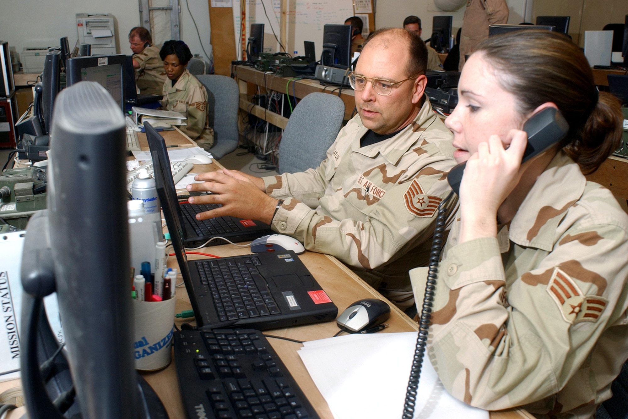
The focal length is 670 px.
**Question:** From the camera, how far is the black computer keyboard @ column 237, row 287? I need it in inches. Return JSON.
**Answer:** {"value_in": 44.4}

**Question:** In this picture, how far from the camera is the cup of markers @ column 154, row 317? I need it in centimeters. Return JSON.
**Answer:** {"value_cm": 88.4}

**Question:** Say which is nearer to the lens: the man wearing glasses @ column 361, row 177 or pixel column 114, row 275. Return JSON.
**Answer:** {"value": "pixel column 114, row 275"}

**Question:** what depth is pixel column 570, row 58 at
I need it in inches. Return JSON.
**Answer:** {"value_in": 37.6}

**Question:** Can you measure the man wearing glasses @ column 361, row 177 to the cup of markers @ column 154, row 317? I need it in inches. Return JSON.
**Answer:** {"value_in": 29.1}

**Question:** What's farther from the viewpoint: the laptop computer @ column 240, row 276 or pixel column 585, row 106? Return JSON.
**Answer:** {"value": "laptop computer @ column 240, row 276"}

